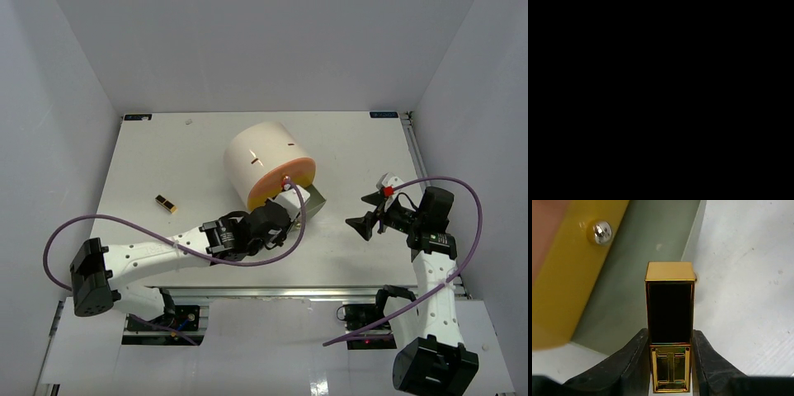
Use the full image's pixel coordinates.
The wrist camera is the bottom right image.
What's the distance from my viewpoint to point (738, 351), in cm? 31.3 cm
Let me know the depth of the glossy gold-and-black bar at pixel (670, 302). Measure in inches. 4.8 in
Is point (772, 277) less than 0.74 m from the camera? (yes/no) yes
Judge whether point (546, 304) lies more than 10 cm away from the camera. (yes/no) yes
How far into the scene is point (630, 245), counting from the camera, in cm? 33.6 cm
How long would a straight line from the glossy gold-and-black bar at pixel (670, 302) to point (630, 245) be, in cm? 23.0 cm
